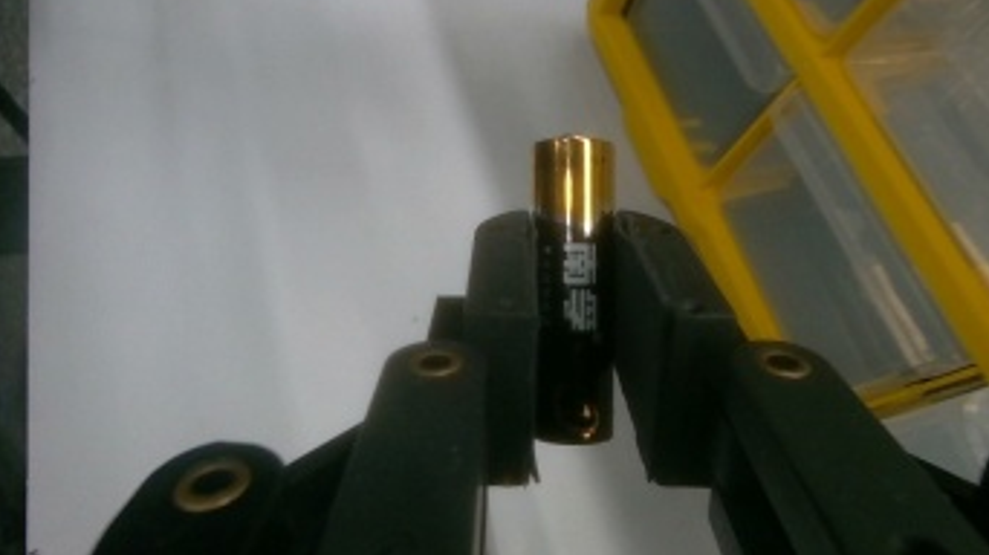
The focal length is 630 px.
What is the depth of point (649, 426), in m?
0.079
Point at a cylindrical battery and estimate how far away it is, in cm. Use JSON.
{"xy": [571, 198], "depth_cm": 9.9}
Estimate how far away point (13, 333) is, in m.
0.305
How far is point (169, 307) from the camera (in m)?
0.249
